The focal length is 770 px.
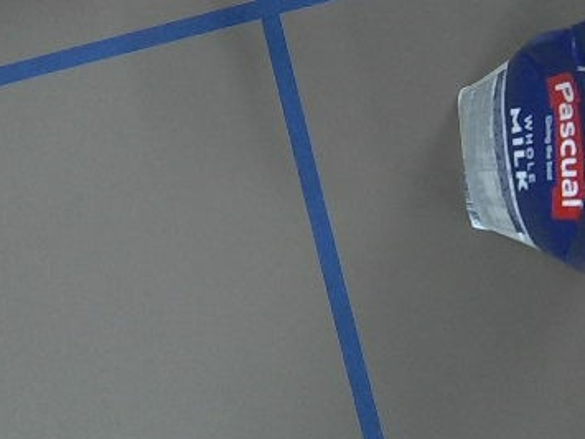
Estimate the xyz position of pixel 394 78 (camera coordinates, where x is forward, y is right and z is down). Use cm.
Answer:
(39.0, 5.3, -7.2)

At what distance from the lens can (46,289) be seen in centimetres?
40.5

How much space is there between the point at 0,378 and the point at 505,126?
0.288 m

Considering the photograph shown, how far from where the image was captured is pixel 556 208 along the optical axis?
25.2cm

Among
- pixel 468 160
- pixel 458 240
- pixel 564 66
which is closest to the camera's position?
pixel 564 66

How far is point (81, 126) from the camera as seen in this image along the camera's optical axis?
0.400m

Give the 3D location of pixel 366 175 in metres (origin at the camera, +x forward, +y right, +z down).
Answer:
(0.393, 0.038, -0.022)

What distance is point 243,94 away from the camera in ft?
1.295

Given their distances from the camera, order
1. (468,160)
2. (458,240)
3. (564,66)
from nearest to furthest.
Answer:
(564,66) < (468,160) < (458,240)

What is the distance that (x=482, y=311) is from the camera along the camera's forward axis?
1.287 feet

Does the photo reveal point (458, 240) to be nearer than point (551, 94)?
No

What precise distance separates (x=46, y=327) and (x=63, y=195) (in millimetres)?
69

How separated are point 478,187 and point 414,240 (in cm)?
6.3

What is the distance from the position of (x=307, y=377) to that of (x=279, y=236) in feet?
0.239

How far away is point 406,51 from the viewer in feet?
1.277

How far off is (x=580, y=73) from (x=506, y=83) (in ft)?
0.161

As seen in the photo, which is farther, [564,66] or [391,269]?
[391,269]

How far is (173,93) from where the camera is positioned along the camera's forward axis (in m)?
0.397

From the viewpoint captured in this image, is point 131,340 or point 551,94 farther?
point 131,340

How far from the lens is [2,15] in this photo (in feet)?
1.313

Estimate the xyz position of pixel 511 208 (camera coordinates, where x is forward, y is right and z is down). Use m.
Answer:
(0.290, 0.083, -0.004)

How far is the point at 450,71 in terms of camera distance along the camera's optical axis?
15.29 inches
